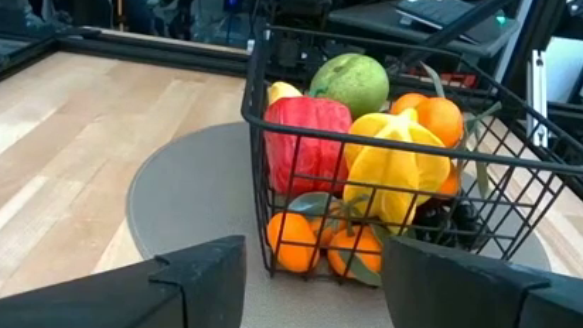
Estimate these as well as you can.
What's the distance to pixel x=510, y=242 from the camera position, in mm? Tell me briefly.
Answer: The distance from the camera to pixel x=510, y=242 is 419 mm.
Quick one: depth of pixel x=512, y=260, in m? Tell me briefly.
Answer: The range from the camera to pixel x=512, y=260 is 0.410 m.
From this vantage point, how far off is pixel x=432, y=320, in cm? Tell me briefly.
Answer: The estimated depth of pixel x=432, y=320 from the camera is 8.8 cm.
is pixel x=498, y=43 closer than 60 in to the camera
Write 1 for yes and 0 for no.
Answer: 1
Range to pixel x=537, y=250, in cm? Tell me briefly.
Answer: From the lens, pixel x=537, y=250 is about 43.3 cm away.
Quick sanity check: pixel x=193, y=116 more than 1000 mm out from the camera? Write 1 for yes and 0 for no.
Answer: 0
